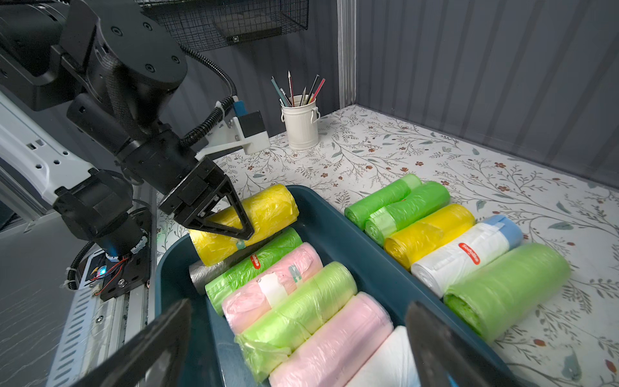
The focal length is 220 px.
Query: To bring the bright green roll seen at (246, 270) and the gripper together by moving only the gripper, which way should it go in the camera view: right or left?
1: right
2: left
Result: 2
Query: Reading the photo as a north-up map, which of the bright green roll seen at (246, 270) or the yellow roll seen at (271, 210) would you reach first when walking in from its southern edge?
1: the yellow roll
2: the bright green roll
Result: 2
